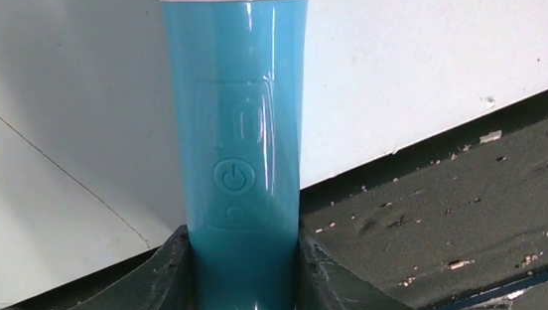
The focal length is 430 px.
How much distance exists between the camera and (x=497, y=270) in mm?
156

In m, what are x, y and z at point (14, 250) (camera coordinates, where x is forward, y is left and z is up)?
(0.150, 0.096, -0.035)

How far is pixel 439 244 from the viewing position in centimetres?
15.2

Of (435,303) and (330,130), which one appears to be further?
(435,303)

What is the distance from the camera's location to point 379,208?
0.15 m

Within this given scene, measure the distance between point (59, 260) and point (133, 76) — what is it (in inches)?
3.00

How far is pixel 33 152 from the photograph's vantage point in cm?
13.8

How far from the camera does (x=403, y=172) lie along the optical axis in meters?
0.14

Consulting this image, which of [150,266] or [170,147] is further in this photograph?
[170,147]

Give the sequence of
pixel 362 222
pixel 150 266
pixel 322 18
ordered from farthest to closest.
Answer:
pixel 362 222 → pixel 322 18 → pixel 150 266

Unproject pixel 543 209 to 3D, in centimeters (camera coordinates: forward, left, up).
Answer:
(14.8, -9.1, -1.9)

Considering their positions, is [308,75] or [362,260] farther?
[362,260]

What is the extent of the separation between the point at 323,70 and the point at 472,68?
0.04 meters

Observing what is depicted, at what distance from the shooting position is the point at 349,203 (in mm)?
146

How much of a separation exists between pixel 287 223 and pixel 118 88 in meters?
0.07

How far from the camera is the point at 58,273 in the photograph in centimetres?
15.4

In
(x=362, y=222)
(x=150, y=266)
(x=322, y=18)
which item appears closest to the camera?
(x=150, y=266)

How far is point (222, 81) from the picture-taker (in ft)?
0.32

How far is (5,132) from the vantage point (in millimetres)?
135

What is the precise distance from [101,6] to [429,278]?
14.2 centimetres

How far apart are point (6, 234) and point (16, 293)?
0.03 metres

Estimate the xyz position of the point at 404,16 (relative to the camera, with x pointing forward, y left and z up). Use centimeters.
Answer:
(12.7, -3.7, 3.9)
